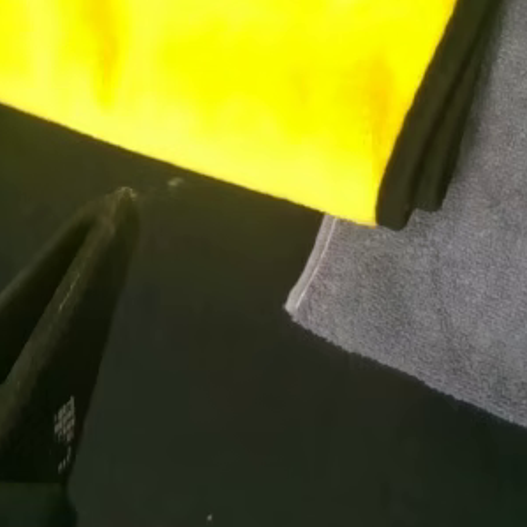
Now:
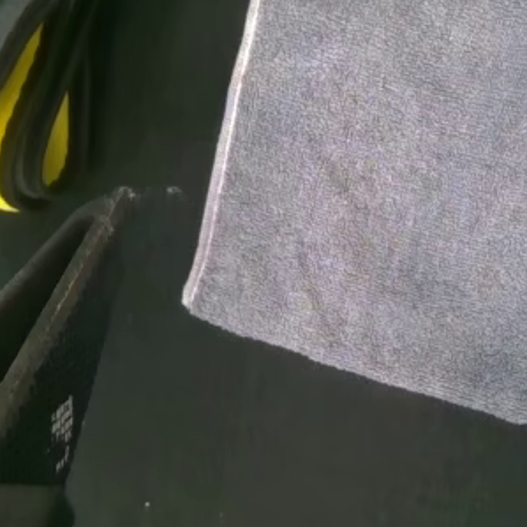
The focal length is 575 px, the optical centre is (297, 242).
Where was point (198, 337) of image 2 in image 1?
[298, 347]
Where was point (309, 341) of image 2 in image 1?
[430, 365]
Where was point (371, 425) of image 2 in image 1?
[480, 462]
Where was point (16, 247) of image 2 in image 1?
hidden
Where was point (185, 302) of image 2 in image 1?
[289, 307]
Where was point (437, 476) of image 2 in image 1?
out of view
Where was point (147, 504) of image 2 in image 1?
[211, 519]
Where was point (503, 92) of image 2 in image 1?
out of view
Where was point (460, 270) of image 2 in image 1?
out of view
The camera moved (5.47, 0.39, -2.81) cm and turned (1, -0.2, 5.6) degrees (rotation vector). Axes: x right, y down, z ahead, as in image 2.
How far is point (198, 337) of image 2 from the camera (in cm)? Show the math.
In image 1: (298, 347)
Lens distortion: small
With the camera's turn undone = (298, 347) rotated by (-1, 0.2, -5.6) degrees = (311, 357)
Parallax in x = 311 - 198 = 113 px
Pixels from centre = 311 - 297 = 14 px
Depth = (focal length · move right - pixels from centre · move ahead) / parallax = (575 · 5.47 - 14 · (-2.81)) / 113 = (3145.25 - (-39.34)) / 113 = 3184.59 / 113 = 28.2 cm
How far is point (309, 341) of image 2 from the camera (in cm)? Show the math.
In image 1: (430, 365)
Lens distortion: small
With the camera's turn undone = (430, 365) rotated by (-1, 0.2, -5.6) degrees = (445, 362)
Parallax in x = 445 - 309 = 136 px
Pixels from centre = 445 - 297 = 148 px
Depth = (focal length · move right - pixels from centre · move ahead) / parallax = (575 · 5.47 - 148 · (-2.81)) / 136 = (3145.25 - (-415.88)) / 136 = 3561.13 / 136 = 26.2 cm
